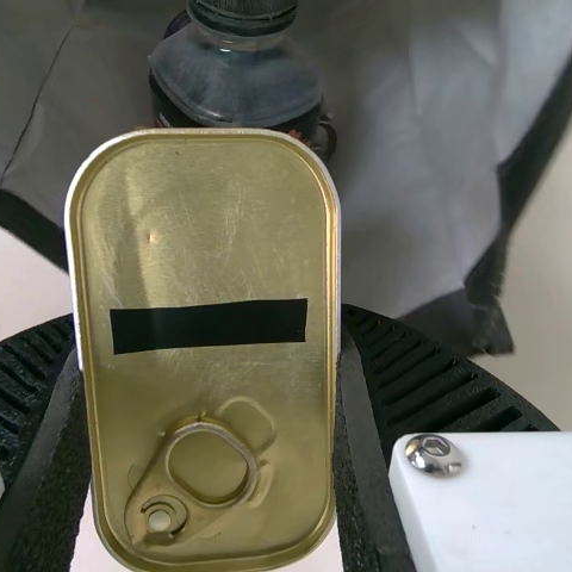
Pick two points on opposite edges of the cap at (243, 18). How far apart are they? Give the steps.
True size ≈ 3.7 cm
Edges: (193, 18), (293, 18)
Size in the image = 293 - 193 = 100 px
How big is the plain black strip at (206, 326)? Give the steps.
True size ≈ 4.0 cm
Edges: (112, 332), (305, 320)
Size in the image = √((305 - 112)² + (332 - 320)²) = 193 px
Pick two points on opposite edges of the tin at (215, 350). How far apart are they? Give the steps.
True size ≈ 5.4 cm
Edges: (79, 350), (336, 350)
Size in the image = 336 - 79 = 257 px
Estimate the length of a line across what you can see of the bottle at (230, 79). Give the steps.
True size ≈ 7.4 cm
Edges: (149, 79), (321, 79)
Size in the image = 321 - 149 = 172 px
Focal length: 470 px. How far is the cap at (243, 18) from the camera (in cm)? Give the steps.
Depth = focal length · true size / size in the image = 470 · 3.7 / 100 = 17.4 cm
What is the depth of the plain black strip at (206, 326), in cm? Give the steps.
Depth = focal length · true size / size in the image = 470 · 4.0 / 193 = 9.7 cm
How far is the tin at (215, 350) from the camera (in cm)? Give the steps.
Depth = focal length · true size / size in the image = 470 · 5.4 / 257 = 9.9 cm
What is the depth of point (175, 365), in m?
0.098
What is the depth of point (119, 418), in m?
0.097
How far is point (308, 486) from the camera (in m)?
0.104
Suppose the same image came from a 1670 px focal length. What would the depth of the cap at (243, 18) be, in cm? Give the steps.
Depth = focal length · true size / size in the image = 1670 · 3.7 / 100 = 61.8 cm
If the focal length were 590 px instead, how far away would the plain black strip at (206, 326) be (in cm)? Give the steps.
Depth = focal length · true size / size in the image = 590 · 4.0 / 193 = 12.2 cm
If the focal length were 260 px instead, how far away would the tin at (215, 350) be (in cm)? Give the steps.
Depth = focal length · true size / size in the image = 260 · 5.4 / 257 = 5.5 cm
